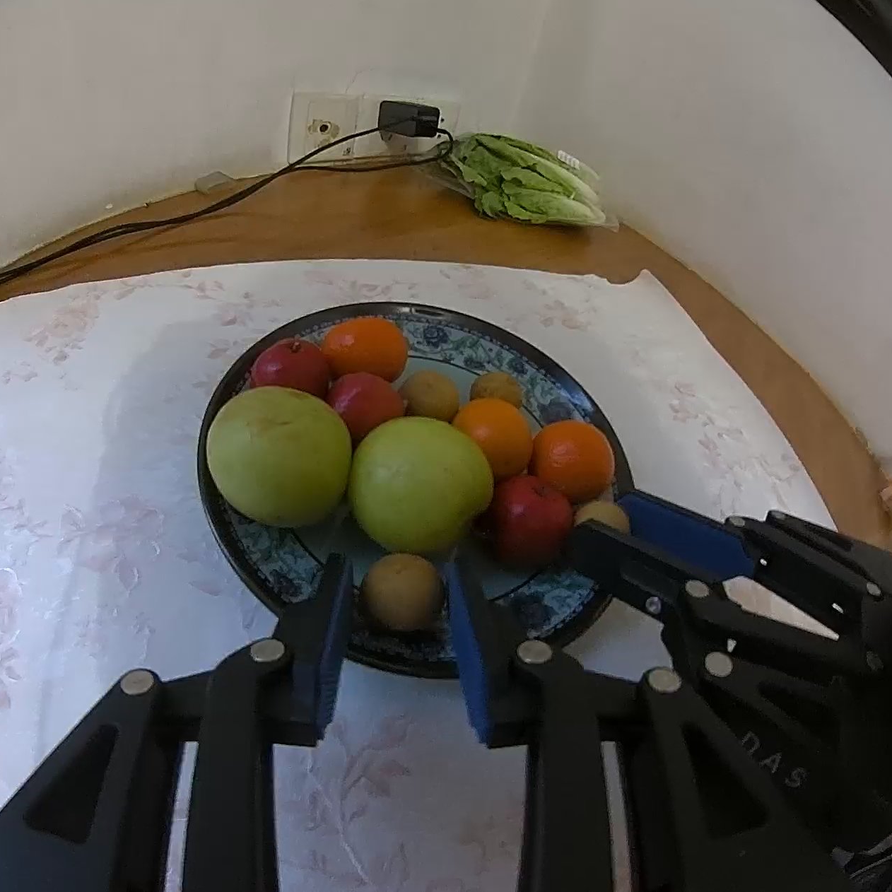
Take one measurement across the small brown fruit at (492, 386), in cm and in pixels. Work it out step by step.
Actual size ≈ 2.2 cm
Endpoints: (473, 383), (522, 392)
Size in the image = √((522 − 473)² + (392 − 383)²) = 50 px
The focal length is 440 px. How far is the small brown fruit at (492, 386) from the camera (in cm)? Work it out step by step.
Depth = focal length × actual size / size in the image = 440 × 2.2 / 50 = 19.4 cm
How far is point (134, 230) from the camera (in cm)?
28.1
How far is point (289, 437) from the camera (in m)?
0.119
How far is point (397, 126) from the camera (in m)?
0.396
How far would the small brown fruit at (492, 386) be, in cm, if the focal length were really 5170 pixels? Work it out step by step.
Depth = focal length × actual size / size in the image = 5170 × 2.2 / 50 = 227.5 cm
